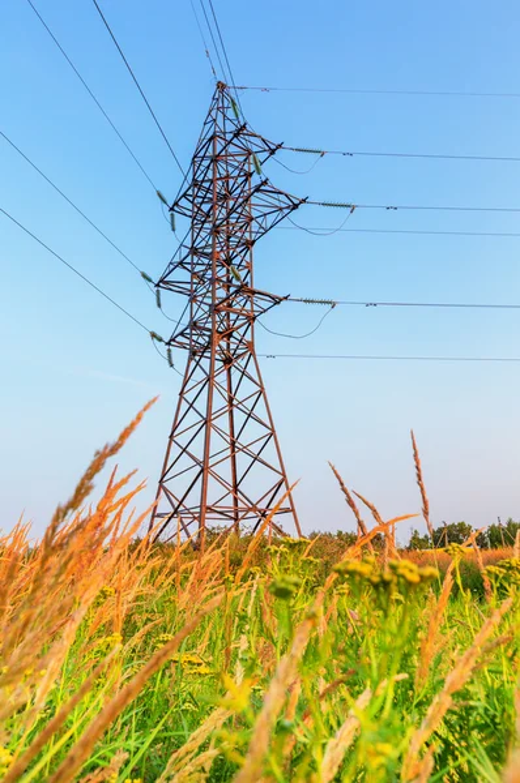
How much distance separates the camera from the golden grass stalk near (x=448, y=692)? 0.675 metres.
